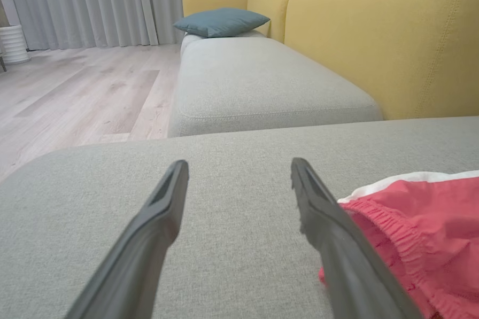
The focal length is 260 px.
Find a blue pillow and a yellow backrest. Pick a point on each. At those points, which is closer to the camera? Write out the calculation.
Blue pillow: at (228, 21), depth ≈ 161.8 cm
Yellow backrest: at (424, 28), depth ≈ 58.6 cm
Comparison: 58.6 < 161.8
Closer: yellow backrest
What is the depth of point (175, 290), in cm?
21.1
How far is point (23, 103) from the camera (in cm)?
165.7
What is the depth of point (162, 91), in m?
1.83
